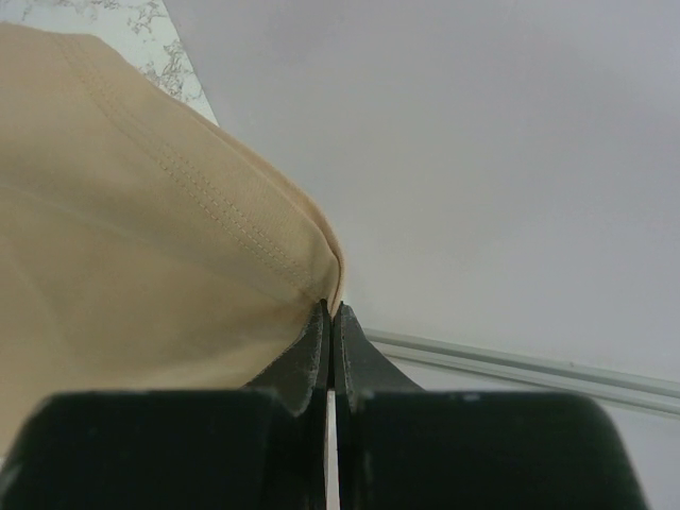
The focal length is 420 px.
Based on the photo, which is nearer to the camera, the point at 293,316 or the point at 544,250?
the point at 293,316

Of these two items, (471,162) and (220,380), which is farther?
(471,162)

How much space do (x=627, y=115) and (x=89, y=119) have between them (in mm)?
340

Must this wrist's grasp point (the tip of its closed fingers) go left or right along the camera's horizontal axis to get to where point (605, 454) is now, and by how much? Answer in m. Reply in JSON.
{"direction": "right", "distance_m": 0.022}

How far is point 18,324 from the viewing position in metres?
0.191

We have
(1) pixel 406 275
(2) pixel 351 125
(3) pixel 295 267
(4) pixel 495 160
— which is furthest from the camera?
(1) pixel 406 275

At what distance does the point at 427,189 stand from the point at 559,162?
117 millimetres

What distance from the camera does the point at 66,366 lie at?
19.3 cm

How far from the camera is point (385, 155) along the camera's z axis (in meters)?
0.398

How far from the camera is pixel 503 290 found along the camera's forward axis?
0.457 meters

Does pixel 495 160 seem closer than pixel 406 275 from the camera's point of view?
Yes

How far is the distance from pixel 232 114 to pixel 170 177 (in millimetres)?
290

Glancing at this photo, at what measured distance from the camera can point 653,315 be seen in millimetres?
401

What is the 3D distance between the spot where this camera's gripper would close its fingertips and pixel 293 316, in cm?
2.4

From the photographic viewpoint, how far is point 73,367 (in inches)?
7.58

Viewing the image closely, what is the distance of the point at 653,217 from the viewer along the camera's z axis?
1.106 ft

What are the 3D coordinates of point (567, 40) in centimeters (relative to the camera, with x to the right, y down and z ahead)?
(15.6, -14.6, 27.8)

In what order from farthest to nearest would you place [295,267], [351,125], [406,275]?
1. [406,275]
2. [351,125]
3. [295,267]

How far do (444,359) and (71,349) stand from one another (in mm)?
462

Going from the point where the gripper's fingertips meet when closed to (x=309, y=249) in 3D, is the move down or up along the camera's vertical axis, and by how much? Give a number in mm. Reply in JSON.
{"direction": "up", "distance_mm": 23}

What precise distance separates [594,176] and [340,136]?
0.732 ft

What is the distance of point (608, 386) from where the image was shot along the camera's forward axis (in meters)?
0.471

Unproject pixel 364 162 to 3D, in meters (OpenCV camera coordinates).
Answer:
(0.027, -0.093, 0.412)

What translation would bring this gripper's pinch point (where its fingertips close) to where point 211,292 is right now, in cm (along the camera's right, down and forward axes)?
(-5.2, -0.5, 2.9)

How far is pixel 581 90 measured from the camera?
295mm

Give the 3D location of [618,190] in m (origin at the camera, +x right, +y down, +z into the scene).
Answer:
(0.228, -0.053, 0.333)

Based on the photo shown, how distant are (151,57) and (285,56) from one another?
12.1 cm
